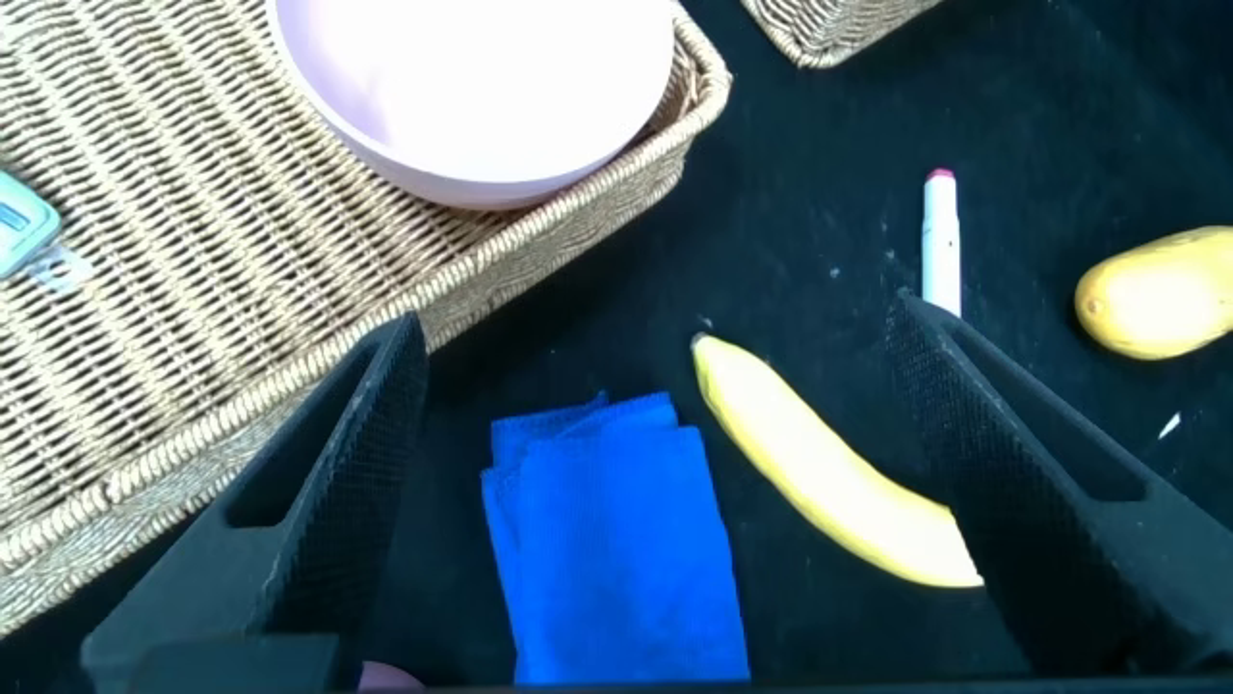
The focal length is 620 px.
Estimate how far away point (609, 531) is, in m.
0.23
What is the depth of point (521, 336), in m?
0.29
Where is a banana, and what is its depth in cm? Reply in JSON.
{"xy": [896, 529], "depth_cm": 26.4}
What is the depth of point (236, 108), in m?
0.28
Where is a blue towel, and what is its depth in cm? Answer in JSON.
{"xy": [605, 527], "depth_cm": 23.3}
